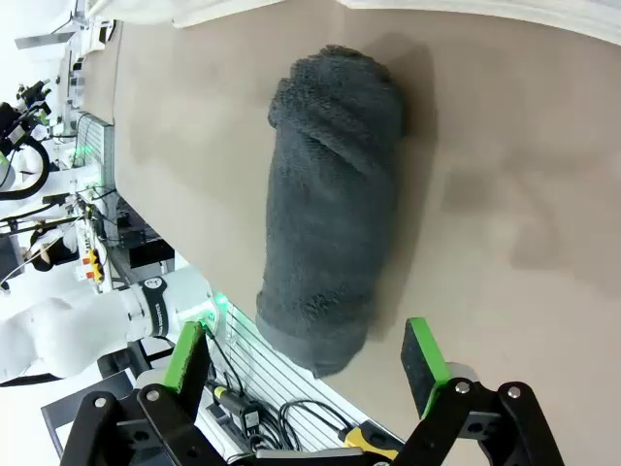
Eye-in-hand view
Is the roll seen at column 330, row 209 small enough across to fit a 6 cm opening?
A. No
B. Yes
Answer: A
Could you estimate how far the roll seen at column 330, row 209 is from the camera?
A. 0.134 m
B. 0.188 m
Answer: B
